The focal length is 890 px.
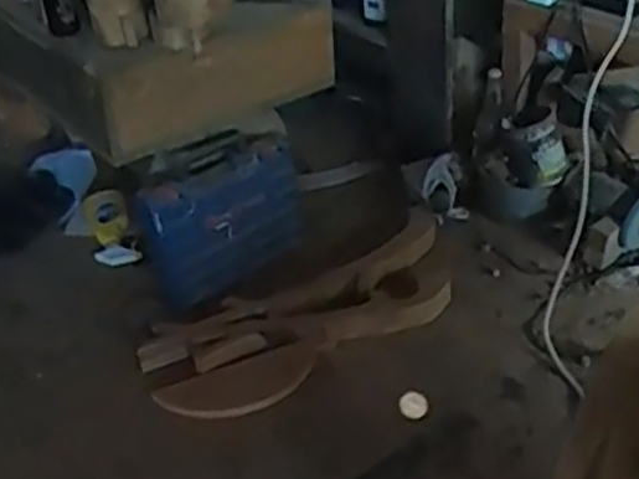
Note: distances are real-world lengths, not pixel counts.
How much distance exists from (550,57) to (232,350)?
92.6 centimetres

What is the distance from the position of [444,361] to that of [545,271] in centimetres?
26.8

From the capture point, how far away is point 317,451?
138.9 cm

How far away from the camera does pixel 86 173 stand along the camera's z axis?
192.0cm

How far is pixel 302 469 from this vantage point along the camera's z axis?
1.37 metres

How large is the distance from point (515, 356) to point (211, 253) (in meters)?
0.57

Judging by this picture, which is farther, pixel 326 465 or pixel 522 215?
pixel 522 215

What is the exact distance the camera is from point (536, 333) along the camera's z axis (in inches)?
60.81

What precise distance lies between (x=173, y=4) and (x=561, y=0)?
748mm

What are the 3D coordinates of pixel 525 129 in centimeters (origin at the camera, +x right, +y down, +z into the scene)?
(38.2, -20.4, 163.2)

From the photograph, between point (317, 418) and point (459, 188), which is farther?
point (459, 188)

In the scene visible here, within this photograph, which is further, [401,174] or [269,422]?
[401,174]

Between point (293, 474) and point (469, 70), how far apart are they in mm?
888

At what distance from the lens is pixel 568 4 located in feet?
5.38

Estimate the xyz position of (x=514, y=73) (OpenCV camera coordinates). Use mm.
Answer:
(373, -317, 1683)

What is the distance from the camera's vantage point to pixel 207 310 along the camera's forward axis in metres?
1.54

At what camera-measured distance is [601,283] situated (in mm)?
1579

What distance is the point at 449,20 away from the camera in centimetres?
168.3

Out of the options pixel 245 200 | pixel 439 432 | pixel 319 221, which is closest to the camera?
pixel 439 432

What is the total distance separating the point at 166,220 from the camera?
1.53m

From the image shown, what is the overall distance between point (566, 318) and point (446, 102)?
49.7 cm

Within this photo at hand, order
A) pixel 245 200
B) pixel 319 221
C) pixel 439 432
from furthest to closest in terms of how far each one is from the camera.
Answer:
pixel 319 221
pixel 245 200
pixel 439 432

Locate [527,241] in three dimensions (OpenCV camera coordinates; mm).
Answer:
(396, 4, 1671)
